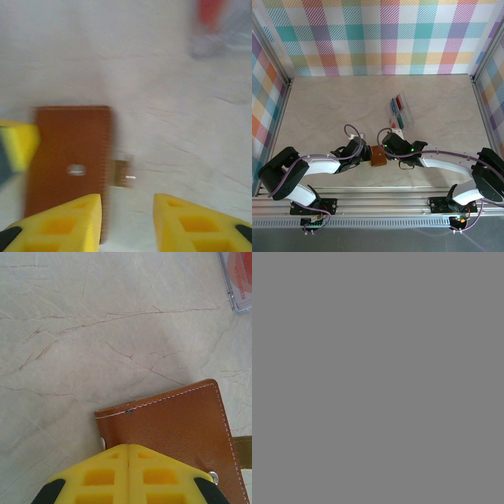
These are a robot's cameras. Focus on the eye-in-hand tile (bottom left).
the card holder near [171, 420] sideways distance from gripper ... 2 cm right
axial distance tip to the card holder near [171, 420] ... 2 cm
